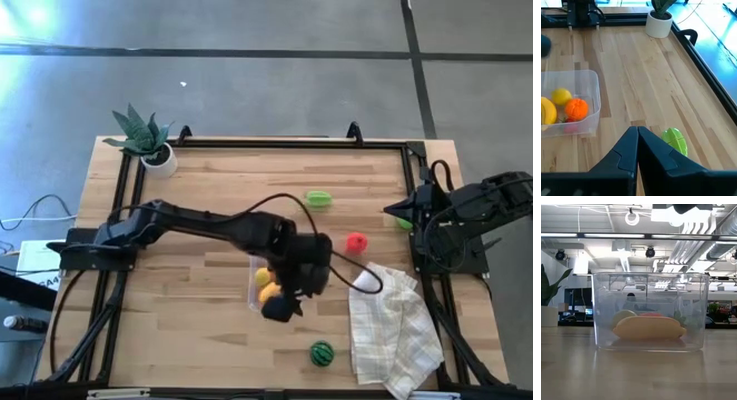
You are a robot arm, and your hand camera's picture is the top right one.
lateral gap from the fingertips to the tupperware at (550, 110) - 6.7in left
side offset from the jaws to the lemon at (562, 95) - 6.0in left
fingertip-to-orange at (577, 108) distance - 13.3in
